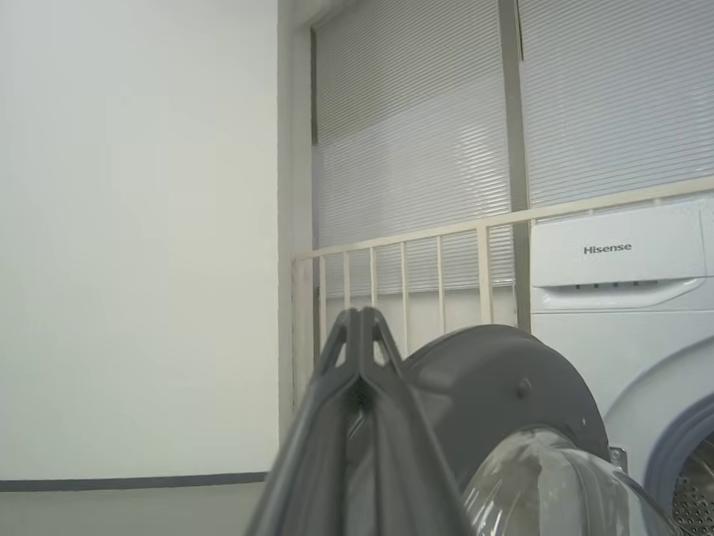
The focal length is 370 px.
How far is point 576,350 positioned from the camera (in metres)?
0.478

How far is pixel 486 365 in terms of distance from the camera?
0.252 meters

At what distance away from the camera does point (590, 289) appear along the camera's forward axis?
476mm

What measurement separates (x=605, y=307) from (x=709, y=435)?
6.88 inches

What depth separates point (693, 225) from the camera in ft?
1.363

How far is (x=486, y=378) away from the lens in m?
0.252

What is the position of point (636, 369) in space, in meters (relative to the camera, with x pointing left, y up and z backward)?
(-0.342, -0.125, -0.434)

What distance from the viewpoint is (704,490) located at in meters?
0.392

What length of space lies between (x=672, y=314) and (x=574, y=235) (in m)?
0.149

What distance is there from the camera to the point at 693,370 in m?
0.400

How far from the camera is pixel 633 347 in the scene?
436mm

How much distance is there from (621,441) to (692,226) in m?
0.278

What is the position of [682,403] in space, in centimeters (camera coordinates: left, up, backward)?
(-37.8, -15.7, -40.7)

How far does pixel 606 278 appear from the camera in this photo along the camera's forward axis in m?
0.464

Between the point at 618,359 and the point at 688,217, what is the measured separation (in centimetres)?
19.1

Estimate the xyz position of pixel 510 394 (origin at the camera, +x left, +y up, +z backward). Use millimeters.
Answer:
(-114, -94, -268)
